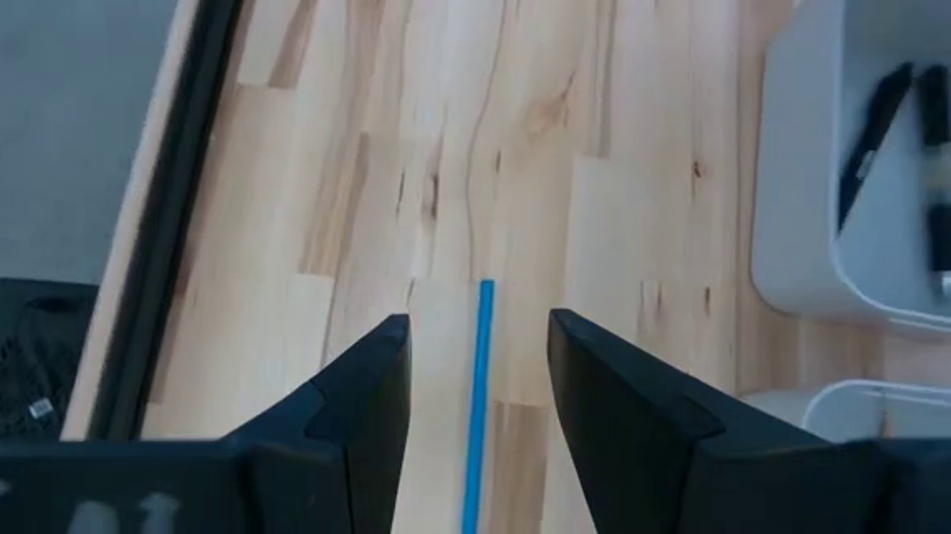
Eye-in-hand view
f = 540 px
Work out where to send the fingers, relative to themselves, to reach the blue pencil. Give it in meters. 0.017 to the right, 0.127 down and 0.149 forward
